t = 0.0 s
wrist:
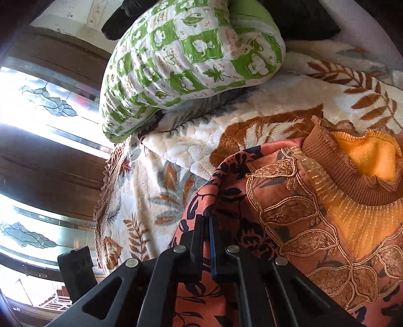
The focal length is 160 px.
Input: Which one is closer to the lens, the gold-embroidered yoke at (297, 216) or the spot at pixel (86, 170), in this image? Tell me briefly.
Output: Looks like the gold-embroidered yoke at (297, 216).
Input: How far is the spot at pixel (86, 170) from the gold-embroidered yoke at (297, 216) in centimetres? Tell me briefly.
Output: roughly 96.8 cm
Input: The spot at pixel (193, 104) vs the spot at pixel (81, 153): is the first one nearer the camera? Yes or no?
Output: yes
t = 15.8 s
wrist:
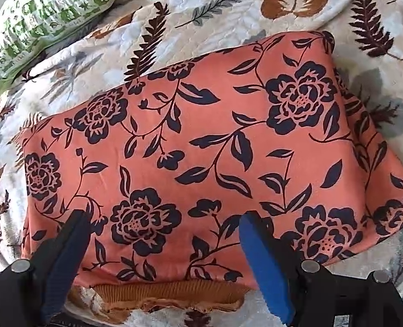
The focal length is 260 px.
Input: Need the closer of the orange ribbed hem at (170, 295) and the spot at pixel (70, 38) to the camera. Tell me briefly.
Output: Closer: the orange ribbed hem at (170, 295)
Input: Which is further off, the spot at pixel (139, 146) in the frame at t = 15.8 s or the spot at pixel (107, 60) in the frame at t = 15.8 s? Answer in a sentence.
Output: That would be the spot at pixel (107, 60) in the frame at t = 15.8 s.
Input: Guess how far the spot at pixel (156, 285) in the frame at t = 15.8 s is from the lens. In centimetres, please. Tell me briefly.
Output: Approximately 22.4 cm.
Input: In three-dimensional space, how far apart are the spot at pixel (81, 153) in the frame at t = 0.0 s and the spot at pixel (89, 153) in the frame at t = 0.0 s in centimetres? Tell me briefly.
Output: Best guess: 5.1 cm.
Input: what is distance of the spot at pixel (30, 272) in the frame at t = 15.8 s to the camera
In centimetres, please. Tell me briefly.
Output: Maybe 6.7 cm.
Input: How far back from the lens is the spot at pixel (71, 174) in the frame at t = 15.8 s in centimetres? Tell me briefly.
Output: Around 30.3 cm.
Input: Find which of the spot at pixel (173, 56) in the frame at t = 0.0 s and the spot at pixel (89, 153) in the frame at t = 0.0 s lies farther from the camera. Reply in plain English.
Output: Farther: the spot at pixel (89, 153) in the frame at t = 0.0 s
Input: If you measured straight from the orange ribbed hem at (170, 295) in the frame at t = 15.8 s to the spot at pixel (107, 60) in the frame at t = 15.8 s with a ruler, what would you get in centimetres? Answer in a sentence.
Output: They're about 44.9 cm apart.
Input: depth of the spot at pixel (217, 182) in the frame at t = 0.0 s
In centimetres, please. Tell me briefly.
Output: Maybe 14.5 cm.
